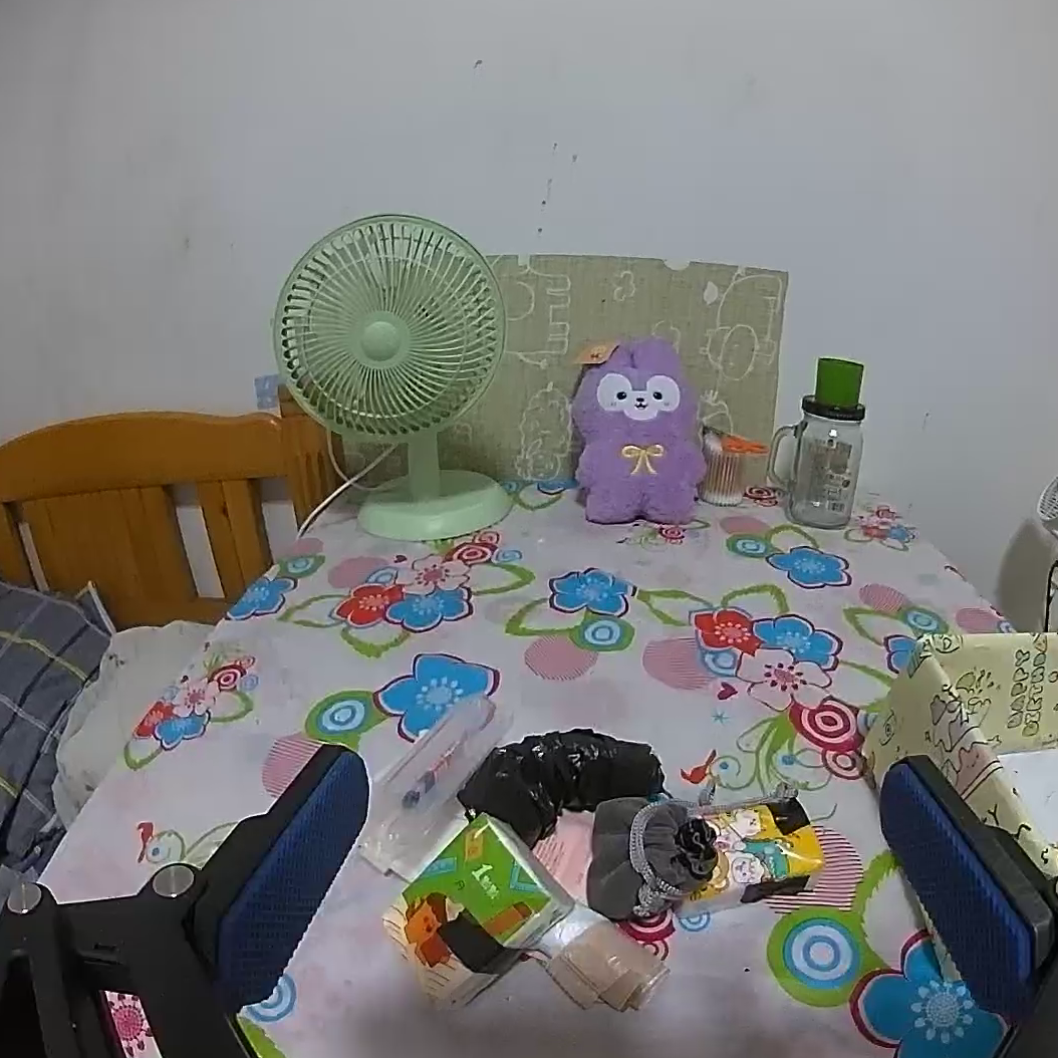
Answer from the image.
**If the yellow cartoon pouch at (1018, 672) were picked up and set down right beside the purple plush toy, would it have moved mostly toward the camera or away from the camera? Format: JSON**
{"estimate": "away from the camera"}

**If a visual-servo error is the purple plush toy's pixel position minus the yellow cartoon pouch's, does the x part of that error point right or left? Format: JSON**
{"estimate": "left"}

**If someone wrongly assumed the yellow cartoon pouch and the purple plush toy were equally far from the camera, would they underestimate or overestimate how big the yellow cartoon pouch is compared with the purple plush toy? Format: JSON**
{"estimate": "overestimate"}

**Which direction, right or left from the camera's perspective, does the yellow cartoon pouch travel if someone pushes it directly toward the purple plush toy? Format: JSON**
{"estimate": "left"}

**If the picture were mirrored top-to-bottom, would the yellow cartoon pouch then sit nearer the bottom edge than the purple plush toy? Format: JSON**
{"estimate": "no"}

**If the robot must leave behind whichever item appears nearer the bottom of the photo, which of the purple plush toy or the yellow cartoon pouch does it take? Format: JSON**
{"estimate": "the purple plush toy"}

